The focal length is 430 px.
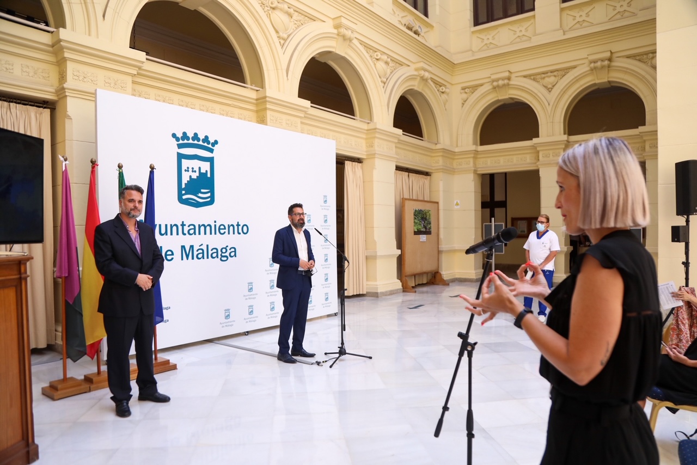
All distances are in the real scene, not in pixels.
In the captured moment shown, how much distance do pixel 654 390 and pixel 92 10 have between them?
239 inches

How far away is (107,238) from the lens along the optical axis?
3.34 m

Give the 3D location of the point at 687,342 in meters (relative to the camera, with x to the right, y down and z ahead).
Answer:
(2.26, 0.73, 2.85)

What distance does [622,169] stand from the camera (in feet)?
3.34

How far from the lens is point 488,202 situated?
1552cm

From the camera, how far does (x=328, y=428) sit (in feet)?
9.94

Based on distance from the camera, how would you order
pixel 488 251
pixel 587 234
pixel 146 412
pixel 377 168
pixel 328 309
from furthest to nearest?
pixel 377 168 → pixel 328 309 → pixel 146 412 → pixel 488 251 → pixel 587 234

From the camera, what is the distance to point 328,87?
39.8 ft

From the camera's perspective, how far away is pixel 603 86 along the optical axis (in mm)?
9961

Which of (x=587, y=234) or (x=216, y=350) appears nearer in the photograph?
(x=587, y=234)

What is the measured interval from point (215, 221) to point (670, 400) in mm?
4558

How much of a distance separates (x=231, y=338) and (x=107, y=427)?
249 centimetres

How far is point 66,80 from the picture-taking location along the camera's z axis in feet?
14.6

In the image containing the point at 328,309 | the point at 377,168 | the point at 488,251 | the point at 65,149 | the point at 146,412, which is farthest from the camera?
the point at 377,168

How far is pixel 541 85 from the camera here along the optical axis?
10320 mm

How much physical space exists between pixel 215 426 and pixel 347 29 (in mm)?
7171

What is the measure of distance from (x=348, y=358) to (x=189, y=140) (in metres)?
3.07

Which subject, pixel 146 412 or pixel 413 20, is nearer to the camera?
pixel 146 412

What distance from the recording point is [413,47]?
978cm

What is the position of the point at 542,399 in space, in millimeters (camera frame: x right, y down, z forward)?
(1610, 1389, 3545)

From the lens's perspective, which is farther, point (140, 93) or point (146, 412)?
point (140, 93)

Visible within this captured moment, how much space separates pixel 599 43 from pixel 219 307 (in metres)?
9.79

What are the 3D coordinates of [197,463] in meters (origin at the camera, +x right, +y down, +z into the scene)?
(-0.91, 1.39, 2.58)
